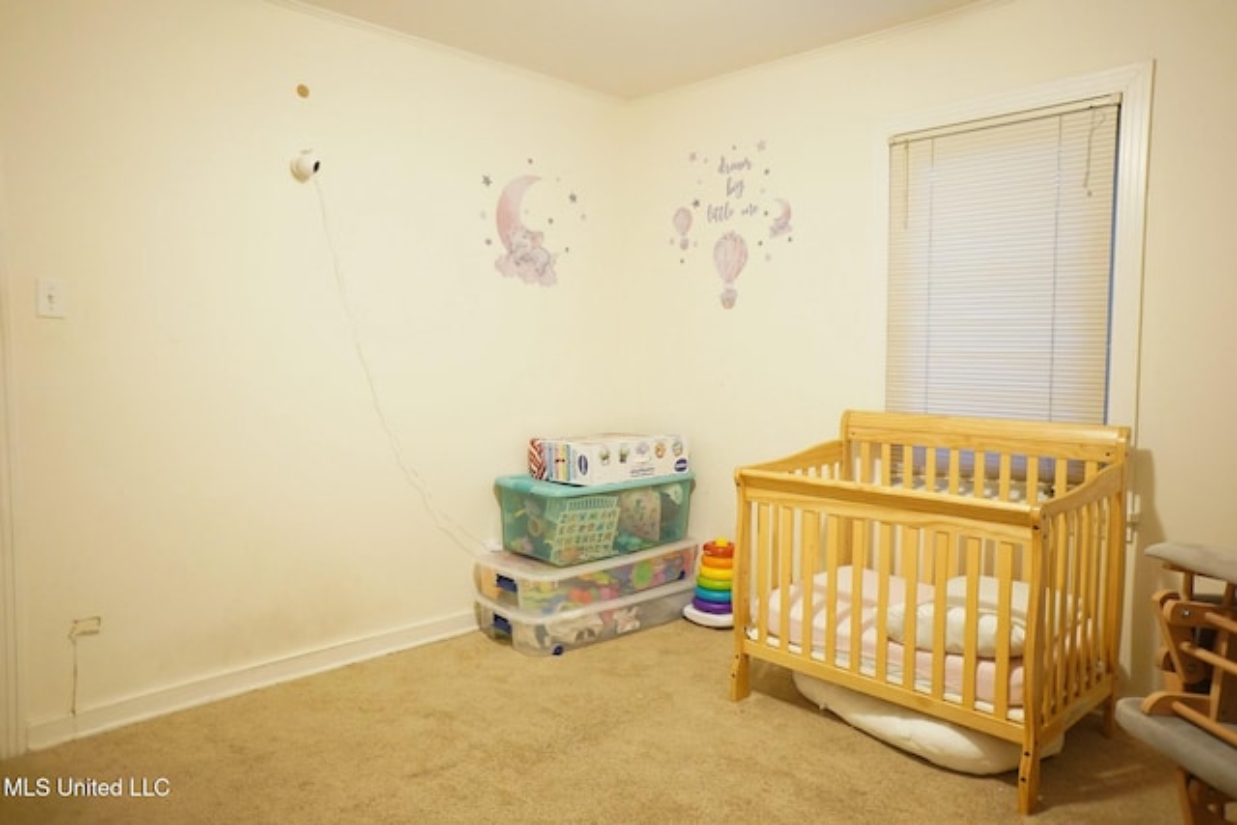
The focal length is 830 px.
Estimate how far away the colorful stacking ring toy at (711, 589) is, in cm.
327.0
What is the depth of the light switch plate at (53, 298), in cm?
226.0
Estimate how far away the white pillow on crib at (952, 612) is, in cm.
218.4
